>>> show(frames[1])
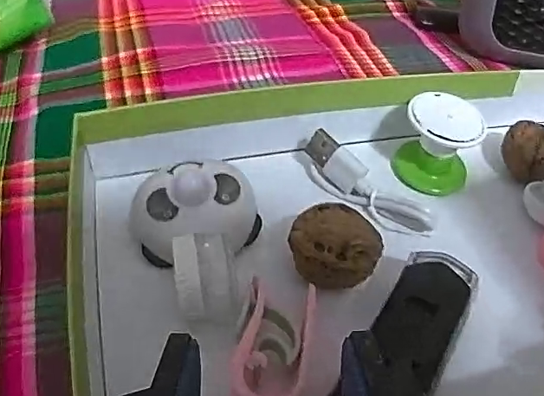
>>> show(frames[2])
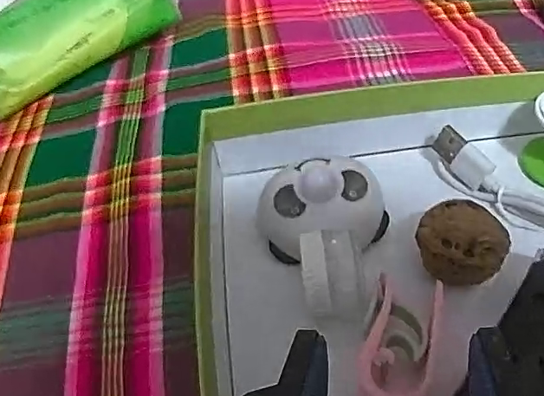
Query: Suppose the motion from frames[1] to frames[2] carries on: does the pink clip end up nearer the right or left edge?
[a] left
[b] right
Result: b
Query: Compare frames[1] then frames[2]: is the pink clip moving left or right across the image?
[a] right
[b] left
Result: a
